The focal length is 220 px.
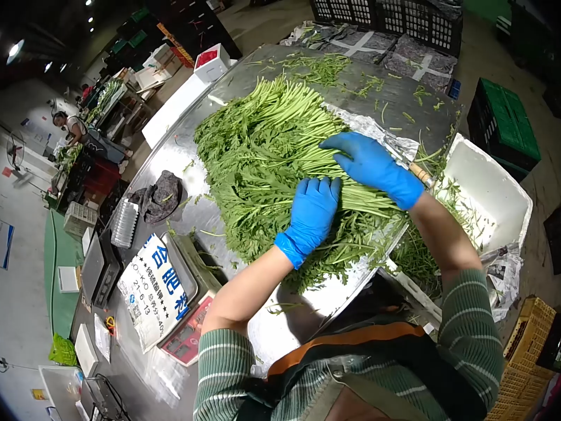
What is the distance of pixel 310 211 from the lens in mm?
353

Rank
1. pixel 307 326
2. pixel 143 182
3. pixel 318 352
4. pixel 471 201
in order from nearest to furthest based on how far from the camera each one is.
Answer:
1. pixel 318 352
2. pixel 307 326
3. pixel 471 201
4. pixel 143 182

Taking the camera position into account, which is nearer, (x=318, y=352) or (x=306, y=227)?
(x=318, y=352)

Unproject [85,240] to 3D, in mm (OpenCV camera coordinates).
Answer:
(-3043, 459, 2299)

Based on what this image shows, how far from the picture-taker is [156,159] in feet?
3.149

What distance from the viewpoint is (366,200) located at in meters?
0.380

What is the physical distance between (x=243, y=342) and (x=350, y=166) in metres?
0.292

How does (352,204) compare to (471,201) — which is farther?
(471,201)

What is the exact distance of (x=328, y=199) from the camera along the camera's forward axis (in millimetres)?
356

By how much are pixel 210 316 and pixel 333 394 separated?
21.2cm

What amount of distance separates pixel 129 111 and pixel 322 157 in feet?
11.333

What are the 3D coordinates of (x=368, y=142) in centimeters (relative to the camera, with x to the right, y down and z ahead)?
(12.7, -9.8, 28.0)

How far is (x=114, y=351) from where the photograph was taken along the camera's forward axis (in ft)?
2.198

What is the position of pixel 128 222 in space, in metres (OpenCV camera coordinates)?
(-0.686, 0.052, 0.793)

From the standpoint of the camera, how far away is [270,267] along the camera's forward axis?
325 mm

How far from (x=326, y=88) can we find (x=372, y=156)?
0.580 meters

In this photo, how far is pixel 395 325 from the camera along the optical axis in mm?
233

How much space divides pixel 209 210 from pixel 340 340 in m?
0.597

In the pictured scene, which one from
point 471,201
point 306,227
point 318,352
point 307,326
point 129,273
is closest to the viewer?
point 318,352

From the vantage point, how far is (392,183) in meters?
0.265

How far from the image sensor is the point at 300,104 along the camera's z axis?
44.3 cm

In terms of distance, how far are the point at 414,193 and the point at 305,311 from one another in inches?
15.21
